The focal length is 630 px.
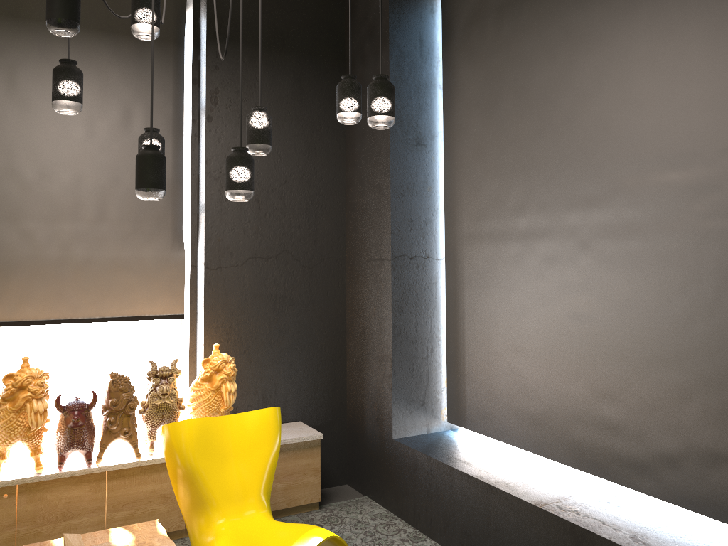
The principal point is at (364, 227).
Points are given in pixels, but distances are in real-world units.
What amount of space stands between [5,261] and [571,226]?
11.4ft

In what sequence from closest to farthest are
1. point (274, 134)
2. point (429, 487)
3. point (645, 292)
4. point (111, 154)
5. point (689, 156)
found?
point (689, 156), point (645, 292), point (429, 487), point (111, 154), point (274, 134)

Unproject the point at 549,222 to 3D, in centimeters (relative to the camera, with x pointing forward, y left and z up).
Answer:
(361, -107, 3)

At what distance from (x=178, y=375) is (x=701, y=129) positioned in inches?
124

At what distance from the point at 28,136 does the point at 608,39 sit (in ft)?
11.7

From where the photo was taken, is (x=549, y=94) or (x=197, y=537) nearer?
(x=197, y=537)

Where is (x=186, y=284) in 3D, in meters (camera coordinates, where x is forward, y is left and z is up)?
(4.63, 1.30, -0.42)

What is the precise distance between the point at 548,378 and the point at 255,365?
206 centimetres

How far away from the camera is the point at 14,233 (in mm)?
4032

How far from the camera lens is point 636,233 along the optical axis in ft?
10.2

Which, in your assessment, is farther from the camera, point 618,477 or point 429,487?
point 429,487

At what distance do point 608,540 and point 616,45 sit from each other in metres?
2.35

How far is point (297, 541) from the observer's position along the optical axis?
9.62 feet

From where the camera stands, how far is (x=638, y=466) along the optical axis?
10.0 feet

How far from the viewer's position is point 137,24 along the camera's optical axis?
22451 mm

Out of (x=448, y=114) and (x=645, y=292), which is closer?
(x=645, y=292)

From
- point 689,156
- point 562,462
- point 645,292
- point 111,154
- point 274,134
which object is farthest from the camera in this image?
point 274,134

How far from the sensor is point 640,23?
3099mm

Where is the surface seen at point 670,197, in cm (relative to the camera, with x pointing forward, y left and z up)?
(294, -143, 14)

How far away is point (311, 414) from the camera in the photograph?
4702mm

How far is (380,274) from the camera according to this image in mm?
4435

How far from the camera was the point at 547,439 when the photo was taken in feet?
11.8

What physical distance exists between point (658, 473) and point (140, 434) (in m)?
3.14
